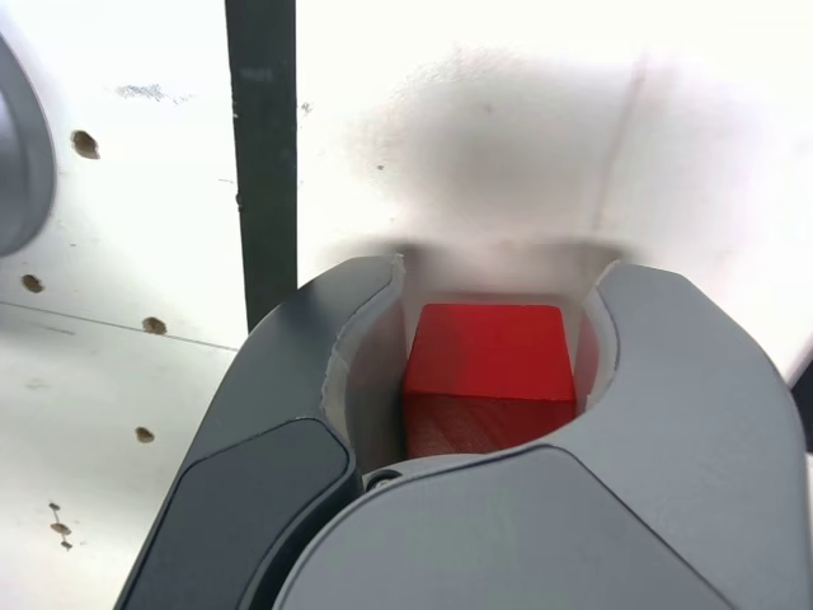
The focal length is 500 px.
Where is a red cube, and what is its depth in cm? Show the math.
Location: (487, 388)
Opposite edges: (402, 382), (570, 370)
Apparent size = √((570 - 402)² + (382 - 370)²) = 168 px
Physical size ≈ 4.0 cm
Depth = focal length · physical size / apparent size = 500 · 4.0 / 168 = 11.9 cm
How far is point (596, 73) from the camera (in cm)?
12.8
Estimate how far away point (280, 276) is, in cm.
17.5
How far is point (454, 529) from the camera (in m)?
0.055
